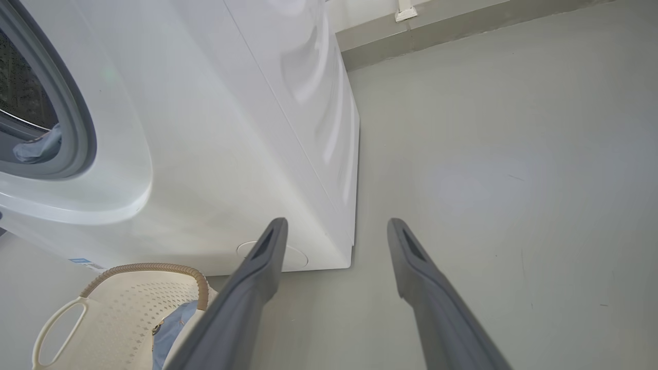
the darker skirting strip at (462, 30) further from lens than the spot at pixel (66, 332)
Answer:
Yes.
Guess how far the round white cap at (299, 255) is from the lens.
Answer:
About 350 mm.
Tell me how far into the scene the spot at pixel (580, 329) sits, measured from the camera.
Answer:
About 251 mm.
